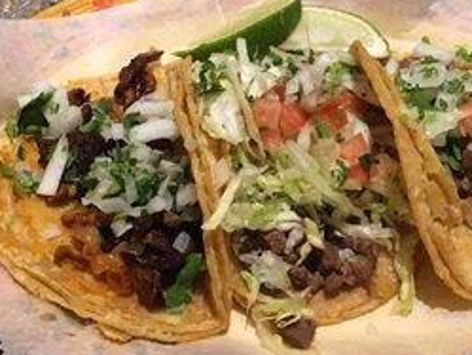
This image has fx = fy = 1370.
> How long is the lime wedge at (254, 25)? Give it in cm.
around 5.2 cm
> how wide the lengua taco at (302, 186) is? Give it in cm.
Probably around 7.2 cm.
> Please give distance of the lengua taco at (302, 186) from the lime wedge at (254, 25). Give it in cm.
About 7.1 cm, straight-line.
